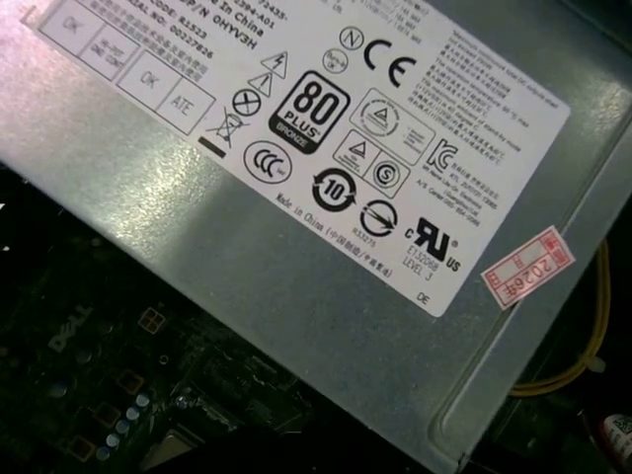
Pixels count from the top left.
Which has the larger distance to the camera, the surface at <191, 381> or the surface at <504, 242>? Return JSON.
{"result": "surface at <191, 381>"}

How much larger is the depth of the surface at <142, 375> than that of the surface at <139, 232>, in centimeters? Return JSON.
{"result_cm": 13.3}

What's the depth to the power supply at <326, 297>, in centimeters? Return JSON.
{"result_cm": 6.1}

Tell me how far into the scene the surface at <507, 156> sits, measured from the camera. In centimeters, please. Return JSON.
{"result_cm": 6.5}

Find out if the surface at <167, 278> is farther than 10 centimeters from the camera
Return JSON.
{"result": false}

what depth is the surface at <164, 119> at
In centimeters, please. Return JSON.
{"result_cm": 6.1}

